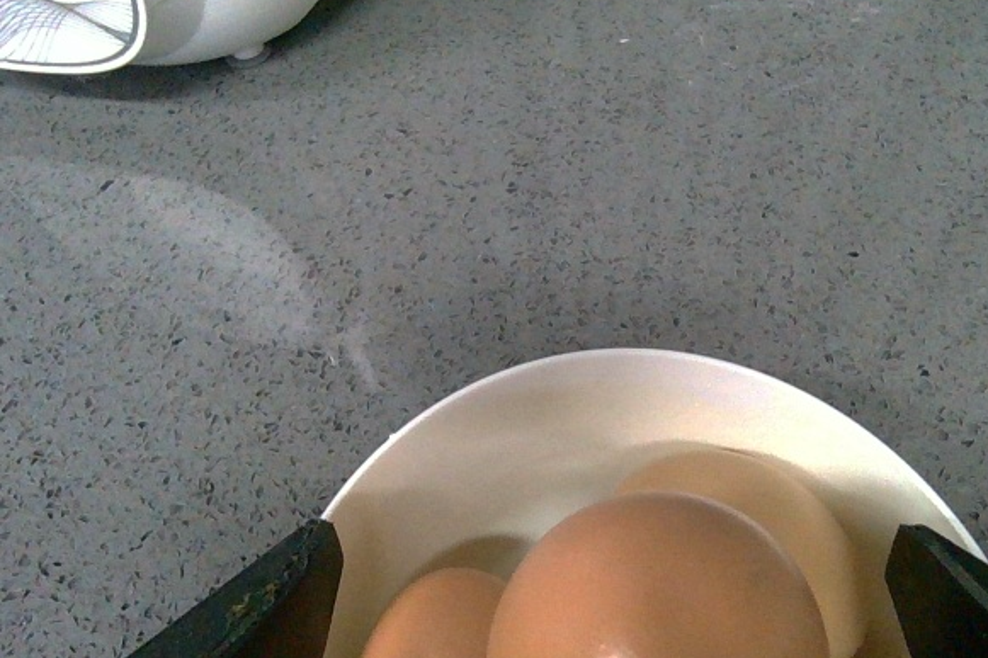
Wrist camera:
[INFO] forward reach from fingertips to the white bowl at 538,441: 3.7cm
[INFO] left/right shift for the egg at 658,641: right: 0.5cm
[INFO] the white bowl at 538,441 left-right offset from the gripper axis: left: 1.0cm
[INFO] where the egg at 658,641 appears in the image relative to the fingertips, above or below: below
